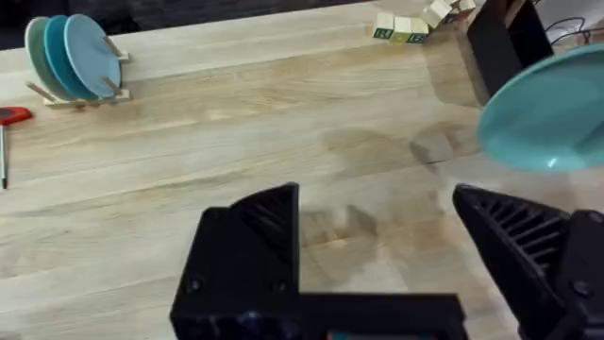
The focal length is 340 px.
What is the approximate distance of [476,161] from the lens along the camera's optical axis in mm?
584

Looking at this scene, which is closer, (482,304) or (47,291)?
(47,291)

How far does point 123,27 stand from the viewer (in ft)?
4.866

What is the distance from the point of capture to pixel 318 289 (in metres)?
0.521

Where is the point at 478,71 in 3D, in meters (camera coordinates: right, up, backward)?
(0.324, 0.185, -0.623)

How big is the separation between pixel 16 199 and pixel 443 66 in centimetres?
73.2

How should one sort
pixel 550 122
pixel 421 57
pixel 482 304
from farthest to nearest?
pixel 421 57, pixel 482 304, pixel 550 122

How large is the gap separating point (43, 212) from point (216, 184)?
0.847 ft

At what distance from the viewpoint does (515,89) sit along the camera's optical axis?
0.342 m

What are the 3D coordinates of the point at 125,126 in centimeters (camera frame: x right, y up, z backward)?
(-28.2, 7.7, -55.6)

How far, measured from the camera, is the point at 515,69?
1.610ft

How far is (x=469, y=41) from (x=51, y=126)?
0.736m

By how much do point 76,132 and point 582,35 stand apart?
922mm

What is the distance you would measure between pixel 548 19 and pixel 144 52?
70.3 cm

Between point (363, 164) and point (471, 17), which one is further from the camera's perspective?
point (471, 17)

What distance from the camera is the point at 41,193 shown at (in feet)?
1.714

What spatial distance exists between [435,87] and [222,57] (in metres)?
0.379

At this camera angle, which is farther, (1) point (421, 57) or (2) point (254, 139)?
(1) point (421, 57)

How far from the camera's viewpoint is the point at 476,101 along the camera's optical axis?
23.98 inches

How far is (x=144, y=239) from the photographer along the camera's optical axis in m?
0.517

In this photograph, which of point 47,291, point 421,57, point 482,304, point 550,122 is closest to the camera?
point 550,122

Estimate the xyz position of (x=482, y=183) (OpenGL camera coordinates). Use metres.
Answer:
(0.307, -0.017, -0.575)

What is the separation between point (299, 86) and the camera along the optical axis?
59.2 cm
